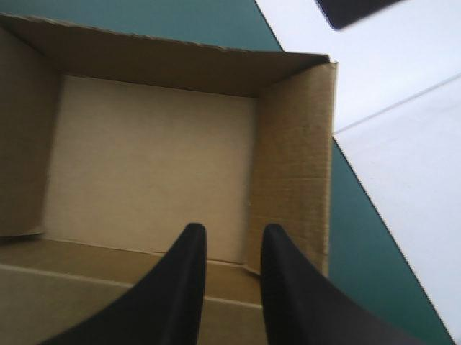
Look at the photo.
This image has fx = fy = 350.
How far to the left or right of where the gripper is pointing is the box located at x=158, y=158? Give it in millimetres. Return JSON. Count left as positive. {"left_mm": 71}
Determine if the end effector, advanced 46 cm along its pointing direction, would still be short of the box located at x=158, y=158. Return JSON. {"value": false}
